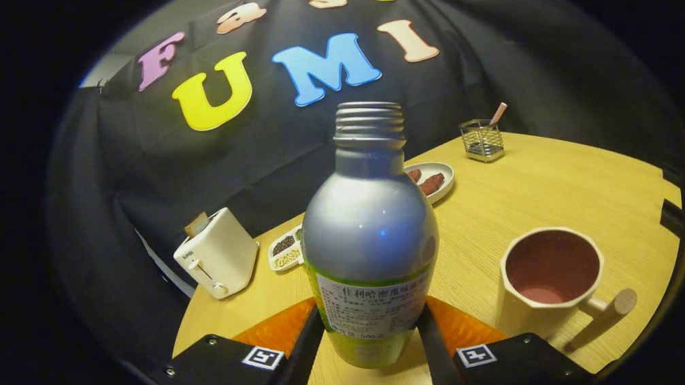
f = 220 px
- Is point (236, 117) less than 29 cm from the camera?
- No
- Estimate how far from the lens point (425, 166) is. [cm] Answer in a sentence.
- In this image, the depth of point (425, 166) is roughly 52.8 cm.
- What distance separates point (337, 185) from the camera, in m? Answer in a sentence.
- Looking through the camera, point (337, 185) is about 0.087 m away.
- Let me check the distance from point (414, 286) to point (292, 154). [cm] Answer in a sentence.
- From point (414, 286) to point (292, 154) it is 67.7 cm.
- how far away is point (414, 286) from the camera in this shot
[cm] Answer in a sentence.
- Point (414, 286) lies at roughly 8.2 cm from the camera.
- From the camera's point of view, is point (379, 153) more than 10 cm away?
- No
